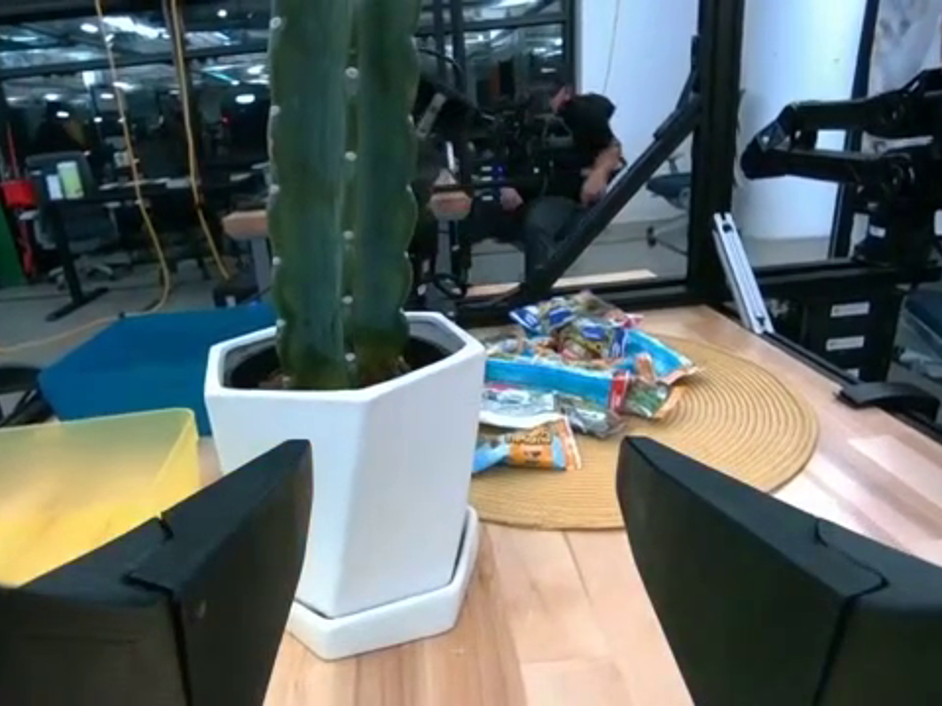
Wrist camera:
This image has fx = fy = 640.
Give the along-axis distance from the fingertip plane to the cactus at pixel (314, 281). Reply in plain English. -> 18.7 centimeters or so.
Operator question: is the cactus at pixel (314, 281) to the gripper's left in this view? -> yes
